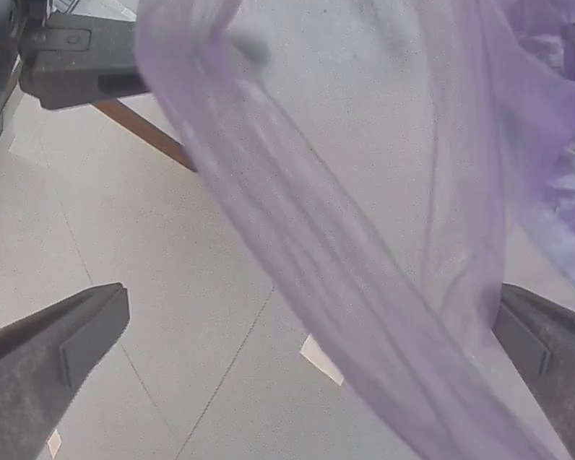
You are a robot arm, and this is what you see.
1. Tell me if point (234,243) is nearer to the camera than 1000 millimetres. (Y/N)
Y
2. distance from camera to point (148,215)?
roughly 688 millimetres
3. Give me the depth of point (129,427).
roughly 567 millimetres
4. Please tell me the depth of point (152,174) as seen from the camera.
roughly 721 millimetres
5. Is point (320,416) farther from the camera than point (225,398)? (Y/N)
N
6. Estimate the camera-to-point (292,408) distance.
roughly 407 millimetres
